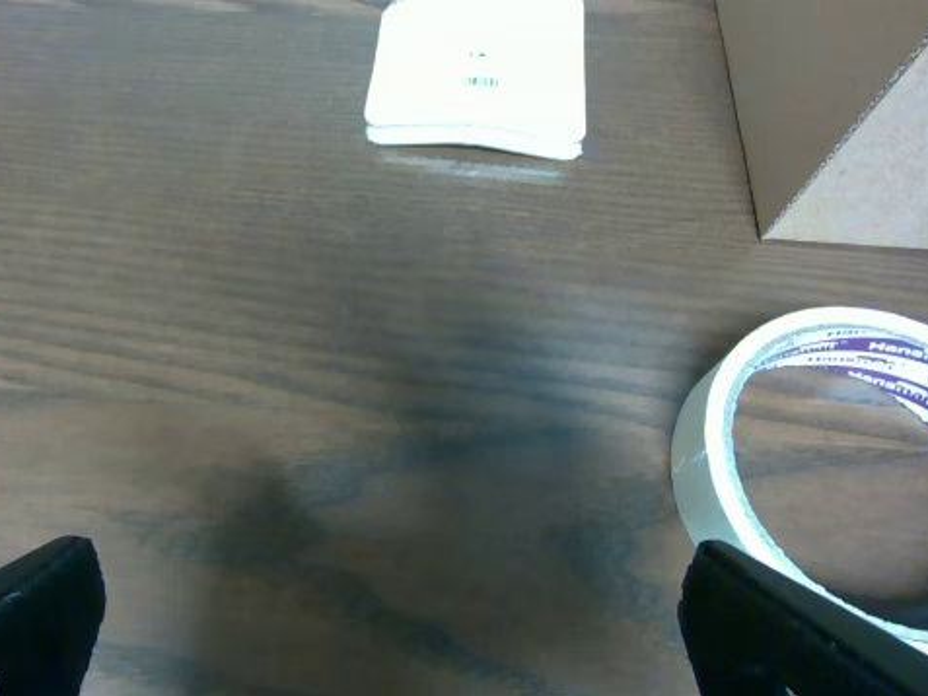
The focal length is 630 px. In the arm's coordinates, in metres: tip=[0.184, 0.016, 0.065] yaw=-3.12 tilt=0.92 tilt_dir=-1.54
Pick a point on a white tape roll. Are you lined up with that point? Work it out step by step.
White tape roll: pixel (868, 343)
Going straight down, the gripper lands at: (388, 614)
Gap right in the image ≈ 0.135 m
Gap up in the image ≈ 0.068 m
Image right, in the arm's axes = (cos(yaw), sin(yaw)) = (cos(-3.12), sin(-3.12)) = (-1.000, -0.022)
Image up, in the arm's axes = (-sin(yaw), cos(yaw)) = (0.022, -1.000)
Move = gap right × image right + gap up × image up = 0.135 × (-1.000, -0.022) + 0.068 × (0.022, -1.000) = (-0.134, -0.071) m
New position = tip + move = (0.184, 0.016) + (-0.134, -0.071) = (0.050, -0.055) m
Distance to move = √((-0.134)² + (-0.071)²) = 0.152 m
Lined up (within 0.02 m)? 0.152 ≥ 0.02, so no
